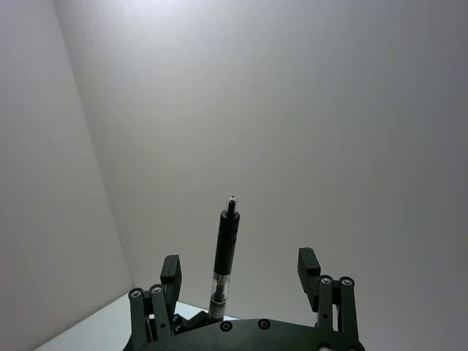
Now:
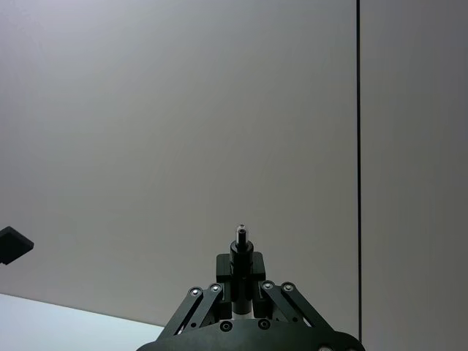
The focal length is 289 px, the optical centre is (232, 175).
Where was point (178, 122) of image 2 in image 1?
[287, 151]
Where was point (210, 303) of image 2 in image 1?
on the gripper
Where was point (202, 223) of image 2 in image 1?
[316, 242]
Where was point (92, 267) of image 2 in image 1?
hidden
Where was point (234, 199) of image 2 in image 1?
[347, 221]
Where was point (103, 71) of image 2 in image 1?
[216, 112]
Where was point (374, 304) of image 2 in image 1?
out of view
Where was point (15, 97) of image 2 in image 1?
[148, 140]
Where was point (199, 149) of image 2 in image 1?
[309, 175]
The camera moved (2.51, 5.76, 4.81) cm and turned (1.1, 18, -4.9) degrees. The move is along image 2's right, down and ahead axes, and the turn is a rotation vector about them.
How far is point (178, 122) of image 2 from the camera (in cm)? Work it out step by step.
In image 1: (287, 151)
Lens distortion: small
Corrected for the turn = (287, 151) rotated by (-1.1, -18, 4.9) degrees = (197, 158)
Shift in y = 158 - 122 = 36 px
Pixels from centre = 158 - 175 = -17 px
Depth = (focal length · move down - pixels from centre · move ahead) / shift = (289 · 5.76 - (-17) · 4.81) / 36 = (1664.64 - (-81.77)) / 36 = 1746.41 / 36 = 48.5 cm
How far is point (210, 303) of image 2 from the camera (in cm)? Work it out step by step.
In image 1: it moves with the camera, so can't triangulate
Depth by eye ≈ 13.4 cm
